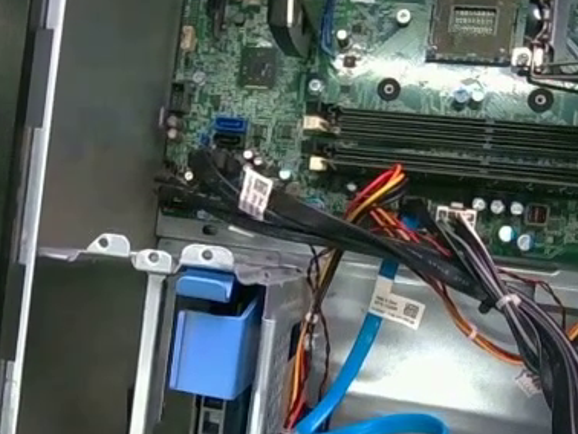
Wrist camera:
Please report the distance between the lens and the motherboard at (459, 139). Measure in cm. ~31.2 cm
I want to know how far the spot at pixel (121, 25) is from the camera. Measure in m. ~0.271 m
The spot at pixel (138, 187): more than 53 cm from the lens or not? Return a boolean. False
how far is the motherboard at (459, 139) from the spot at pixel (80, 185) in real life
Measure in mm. ~185 mm
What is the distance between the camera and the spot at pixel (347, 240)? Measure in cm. ~26.1 cm
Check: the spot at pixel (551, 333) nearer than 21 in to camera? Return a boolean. True
